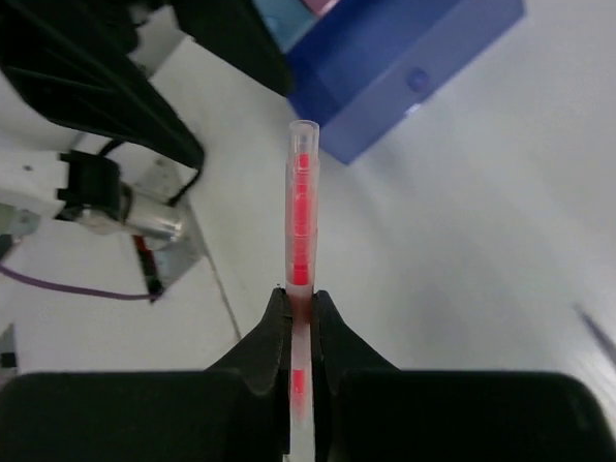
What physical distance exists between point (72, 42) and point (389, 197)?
331 millimetres

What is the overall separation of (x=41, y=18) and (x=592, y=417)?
16.7 centimetres

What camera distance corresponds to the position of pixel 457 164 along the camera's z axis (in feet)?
1.278

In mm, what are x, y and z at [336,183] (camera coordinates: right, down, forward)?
(32, -53, 460)

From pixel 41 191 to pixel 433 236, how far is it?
41.6cm

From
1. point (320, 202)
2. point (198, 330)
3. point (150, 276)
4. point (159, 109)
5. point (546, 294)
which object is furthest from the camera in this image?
point (150, 276)

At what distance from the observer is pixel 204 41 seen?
19.5 cm

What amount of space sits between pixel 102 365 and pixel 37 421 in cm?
68.9

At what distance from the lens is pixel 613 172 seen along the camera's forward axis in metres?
0.319

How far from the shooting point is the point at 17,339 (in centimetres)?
79.0

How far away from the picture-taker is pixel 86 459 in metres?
0.030

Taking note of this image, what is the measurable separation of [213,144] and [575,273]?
470 mm

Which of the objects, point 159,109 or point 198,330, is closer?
point 159,109

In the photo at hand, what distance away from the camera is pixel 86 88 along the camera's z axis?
15.8 centimetres

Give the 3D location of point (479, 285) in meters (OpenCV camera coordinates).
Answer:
(0.151, 0.048, 0.356)

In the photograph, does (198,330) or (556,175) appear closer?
(556,175)

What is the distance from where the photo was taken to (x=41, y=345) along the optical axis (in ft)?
2.407

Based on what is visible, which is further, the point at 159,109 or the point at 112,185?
the point at 112,185

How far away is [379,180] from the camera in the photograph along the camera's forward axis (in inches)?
17.00

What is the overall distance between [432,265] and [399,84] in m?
0.173

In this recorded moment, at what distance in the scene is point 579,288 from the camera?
0.315m

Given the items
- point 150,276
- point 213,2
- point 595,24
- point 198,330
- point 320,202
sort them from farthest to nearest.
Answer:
point 150,276 > point 198,330 > point 320,202 > point 595,24 > point 213,2

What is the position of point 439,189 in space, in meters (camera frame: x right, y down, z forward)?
(0.128, -0.040, 0.394)
